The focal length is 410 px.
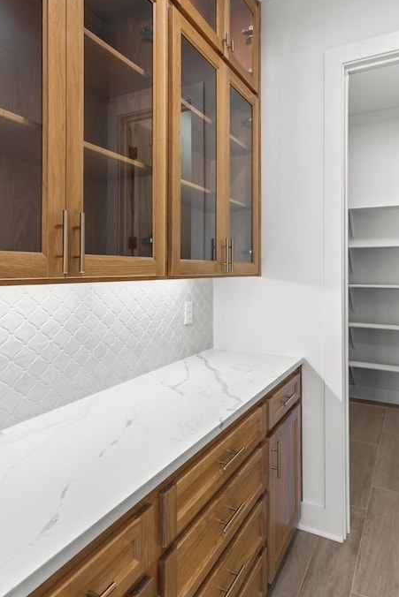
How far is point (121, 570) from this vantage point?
2.91ft

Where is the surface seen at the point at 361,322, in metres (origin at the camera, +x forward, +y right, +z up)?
(3.98, 1.62, -0.23)

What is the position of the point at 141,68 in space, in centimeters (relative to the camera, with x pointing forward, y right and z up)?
(121, -18, 72)

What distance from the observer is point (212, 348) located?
92.5 inches

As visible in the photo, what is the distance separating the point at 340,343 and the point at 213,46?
4.85 feet

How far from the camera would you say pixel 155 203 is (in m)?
1.31

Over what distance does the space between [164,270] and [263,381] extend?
62 centimetres

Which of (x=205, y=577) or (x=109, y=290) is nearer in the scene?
(x=205, y=577)

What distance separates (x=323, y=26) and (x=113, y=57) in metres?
1.37

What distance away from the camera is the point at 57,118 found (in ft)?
3.11

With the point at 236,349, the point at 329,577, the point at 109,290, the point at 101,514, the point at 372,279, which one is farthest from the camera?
the point at 372,279

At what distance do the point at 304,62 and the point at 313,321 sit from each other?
4.40 ft

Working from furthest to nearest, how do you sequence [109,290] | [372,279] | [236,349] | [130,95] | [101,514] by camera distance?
[372,279], [236,349], [109,290], [130,95], [101,514]

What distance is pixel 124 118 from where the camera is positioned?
1168 millimetres

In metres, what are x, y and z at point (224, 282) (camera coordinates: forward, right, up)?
(2.32, 0.15, 0.10)

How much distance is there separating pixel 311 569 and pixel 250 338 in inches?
41.9

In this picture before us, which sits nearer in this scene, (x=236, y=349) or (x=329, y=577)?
(x=329, y=577)

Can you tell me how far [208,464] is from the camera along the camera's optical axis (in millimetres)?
1194

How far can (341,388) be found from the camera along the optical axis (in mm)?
2023

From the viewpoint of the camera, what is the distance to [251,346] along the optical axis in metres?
2.25

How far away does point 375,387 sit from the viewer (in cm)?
398

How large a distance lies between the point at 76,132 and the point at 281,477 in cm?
155

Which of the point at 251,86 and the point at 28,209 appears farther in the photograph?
the point at 251,86
